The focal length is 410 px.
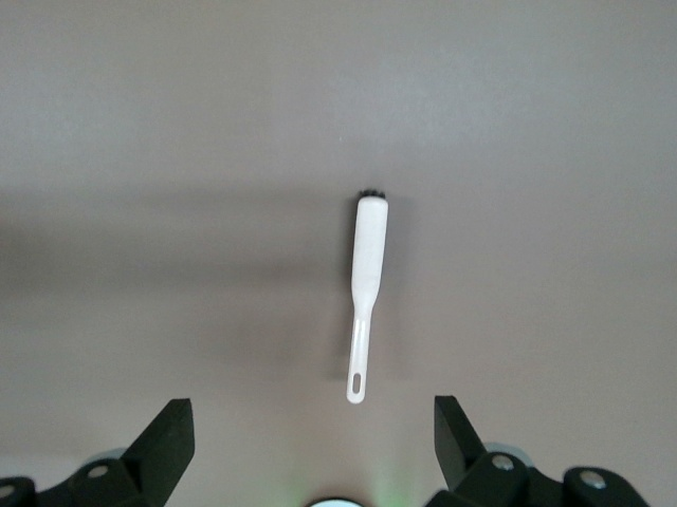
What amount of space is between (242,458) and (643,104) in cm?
79.2

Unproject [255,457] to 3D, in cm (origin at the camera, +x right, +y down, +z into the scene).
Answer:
(-14.5, 34.4, 68.9)

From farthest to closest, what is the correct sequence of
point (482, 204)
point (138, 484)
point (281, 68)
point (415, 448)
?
1. point (415, 448)
2. point (482, 204)
3. point (281, 68)
4. point (138, 484)

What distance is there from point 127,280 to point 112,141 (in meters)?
0.20

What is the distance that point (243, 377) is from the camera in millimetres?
646

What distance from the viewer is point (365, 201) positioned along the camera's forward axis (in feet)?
1.73

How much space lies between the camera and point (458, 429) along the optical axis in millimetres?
131

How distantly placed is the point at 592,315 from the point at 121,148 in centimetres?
71.3

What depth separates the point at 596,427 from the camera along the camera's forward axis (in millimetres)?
651

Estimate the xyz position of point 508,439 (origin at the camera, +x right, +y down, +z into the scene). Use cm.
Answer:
(27.3, 30.2, 66.3)

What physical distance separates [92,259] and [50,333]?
0.15m

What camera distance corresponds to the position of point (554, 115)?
0.53 m

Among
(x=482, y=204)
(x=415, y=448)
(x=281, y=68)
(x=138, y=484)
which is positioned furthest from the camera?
(x=415, y=448)

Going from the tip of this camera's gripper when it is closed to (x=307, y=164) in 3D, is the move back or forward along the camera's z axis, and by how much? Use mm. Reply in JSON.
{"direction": "forward", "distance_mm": 389}

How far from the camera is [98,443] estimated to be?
2.263 feet

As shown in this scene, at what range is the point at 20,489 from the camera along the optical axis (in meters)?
0.10

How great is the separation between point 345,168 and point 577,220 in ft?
1.07

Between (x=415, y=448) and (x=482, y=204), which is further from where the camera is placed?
(x=415, y=448)

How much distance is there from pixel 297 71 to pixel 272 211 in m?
0.19

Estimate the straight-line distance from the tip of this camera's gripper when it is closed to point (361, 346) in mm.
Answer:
406

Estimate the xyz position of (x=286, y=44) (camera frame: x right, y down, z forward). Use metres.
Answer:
(-0.069, -0.265, 0.512)

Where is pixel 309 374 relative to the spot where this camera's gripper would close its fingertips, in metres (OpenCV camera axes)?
(-0.039, 0.128, 0.478)

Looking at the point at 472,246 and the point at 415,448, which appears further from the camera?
the point at 415,448

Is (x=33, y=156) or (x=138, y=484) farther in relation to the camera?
(x=33, y=156)

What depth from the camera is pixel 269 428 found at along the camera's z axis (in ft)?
2.20

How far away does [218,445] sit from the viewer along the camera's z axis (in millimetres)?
683

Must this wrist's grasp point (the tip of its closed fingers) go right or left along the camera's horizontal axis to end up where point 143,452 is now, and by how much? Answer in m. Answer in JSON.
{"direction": "left", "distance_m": 0.045}
